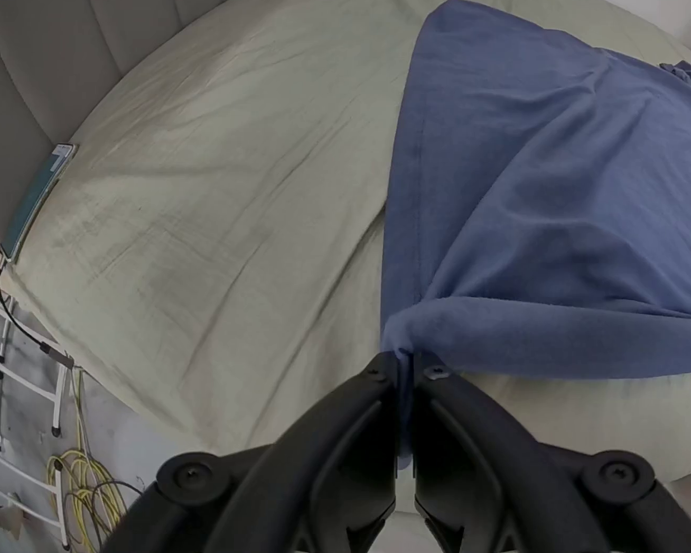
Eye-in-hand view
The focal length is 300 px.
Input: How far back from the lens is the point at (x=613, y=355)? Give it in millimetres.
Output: That's 106 millimetres.
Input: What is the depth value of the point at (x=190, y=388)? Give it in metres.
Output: 0.146 metres from the camera.
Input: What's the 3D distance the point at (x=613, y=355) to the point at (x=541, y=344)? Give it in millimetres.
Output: It comes to 46 millimetres.
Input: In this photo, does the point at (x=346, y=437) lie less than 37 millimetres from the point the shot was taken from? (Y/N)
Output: N
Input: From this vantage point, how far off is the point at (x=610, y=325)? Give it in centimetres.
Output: 10.6 centimetres.
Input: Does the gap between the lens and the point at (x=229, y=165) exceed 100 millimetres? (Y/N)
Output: Y
